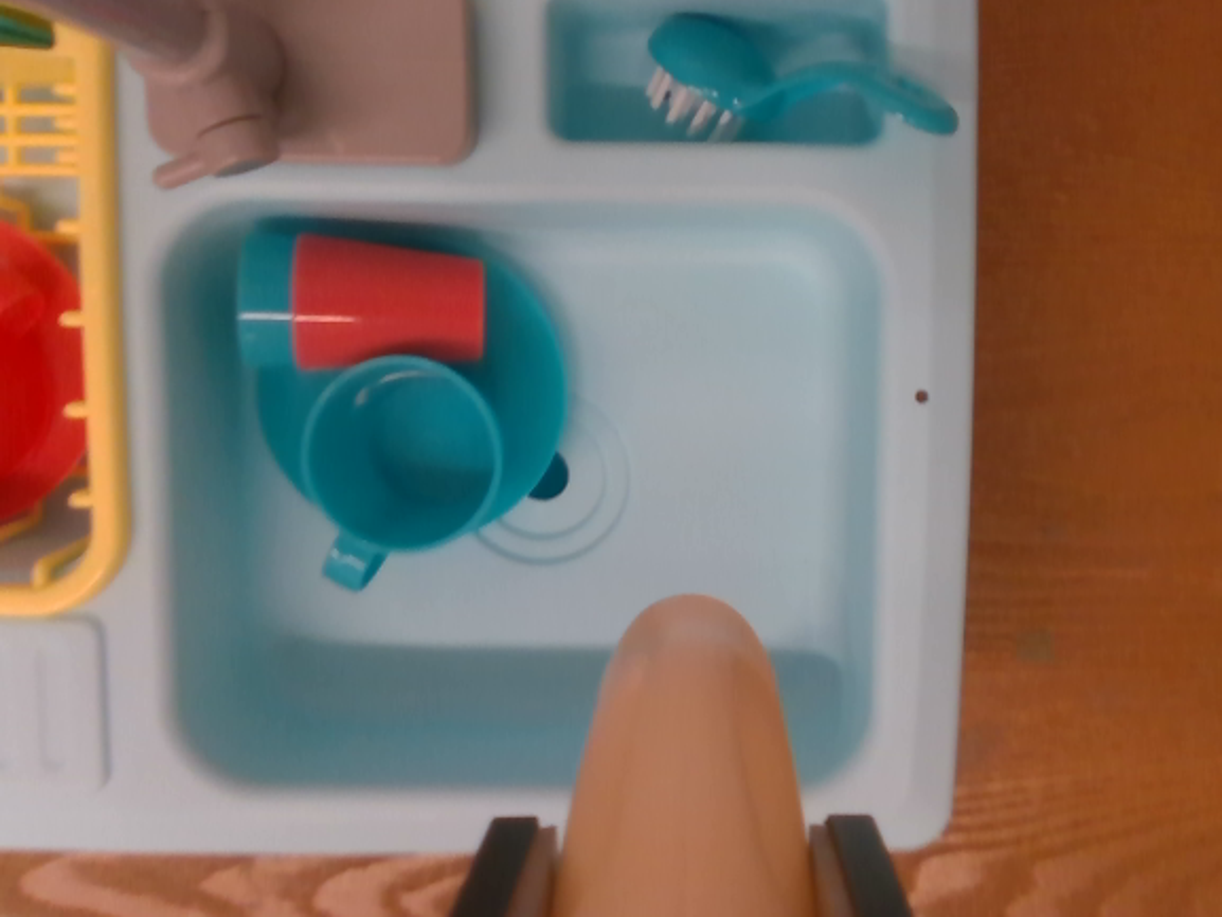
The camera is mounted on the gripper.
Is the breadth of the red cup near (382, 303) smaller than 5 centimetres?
yes
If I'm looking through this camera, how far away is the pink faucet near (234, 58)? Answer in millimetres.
301
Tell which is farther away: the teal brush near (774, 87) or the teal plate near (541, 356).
teal plate
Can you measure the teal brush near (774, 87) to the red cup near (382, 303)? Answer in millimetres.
128
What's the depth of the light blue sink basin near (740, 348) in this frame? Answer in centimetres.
41.9
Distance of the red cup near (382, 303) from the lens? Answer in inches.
14.9
